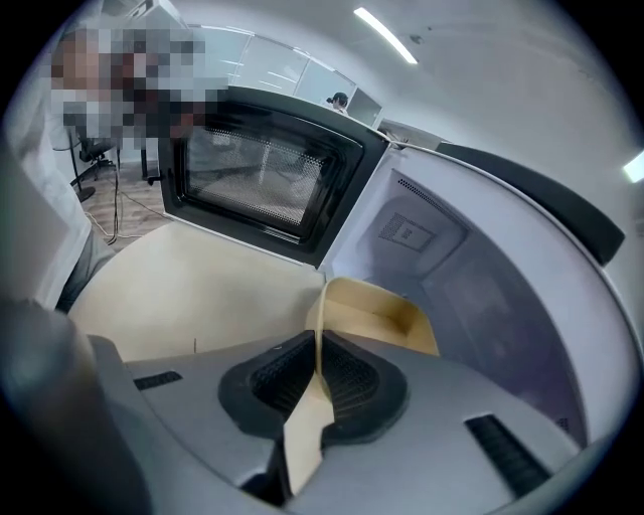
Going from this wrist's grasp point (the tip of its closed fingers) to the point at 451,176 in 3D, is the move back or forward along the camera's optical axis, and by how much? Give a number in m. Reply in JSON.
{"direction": "back", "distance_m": 0.020}

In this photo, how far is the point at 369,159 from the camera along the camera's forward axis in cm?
16.6

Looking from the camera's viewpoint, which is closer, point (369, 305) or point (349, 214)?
point (369, 305)

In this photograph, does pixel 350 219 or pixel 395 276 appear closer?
pixel 350 219

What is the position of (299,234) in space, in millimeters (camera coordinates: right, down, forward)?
(-38, -37, 259)

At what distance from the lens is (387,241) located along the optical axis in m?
0.281

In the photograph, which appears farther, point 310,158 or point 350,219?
point 350,219

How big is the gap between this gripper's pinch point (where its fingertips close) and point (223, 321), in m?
0.146

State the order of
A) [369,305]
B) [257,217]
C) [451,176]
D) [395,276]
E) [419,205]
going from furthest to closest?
[395,276] > [257,217] > [419,205] > [369,305] > [451,176]

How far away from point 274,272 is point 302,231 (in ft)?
0.289

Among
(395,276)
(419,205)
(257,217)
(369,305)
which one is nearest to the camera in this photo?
(369,305)

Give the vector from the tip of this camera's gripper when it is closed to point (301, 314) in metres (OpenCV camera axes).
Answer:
(-0.024, 0.038, 0.123)

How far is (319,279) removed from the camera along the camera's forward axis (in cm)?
29.4

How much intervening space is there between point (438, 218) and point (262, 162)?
0.304 meters

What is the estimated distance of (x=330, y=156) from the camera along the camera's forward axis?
17.2 cm

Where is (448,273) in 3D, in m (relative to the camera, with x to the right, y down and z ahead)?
(0.287, 0.038, 0.283)

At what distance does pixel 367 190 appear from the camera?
0.191 m

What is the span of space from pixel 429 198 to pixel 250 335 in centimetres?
31.7

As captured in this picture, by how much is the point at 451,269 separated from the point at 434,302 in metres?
0.084

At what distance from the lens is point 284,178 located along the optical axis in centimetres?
20.4

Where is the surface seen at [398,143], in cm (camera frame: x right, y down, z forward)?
(9.4, -13.6, 14.6)

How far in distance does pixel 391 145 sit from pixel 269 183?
0.580 feet

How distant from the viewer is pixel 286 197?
225mm

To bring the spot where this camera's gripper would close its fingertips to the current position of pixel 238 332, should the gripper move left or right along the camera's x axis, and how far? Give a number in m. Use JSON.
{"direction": "left", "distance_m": 0.101}

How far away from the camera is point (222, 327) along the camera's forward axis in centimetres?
16.9

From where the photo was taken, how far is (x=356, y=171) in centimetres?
17.8

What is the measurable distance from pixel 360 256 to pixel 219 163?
285 mm
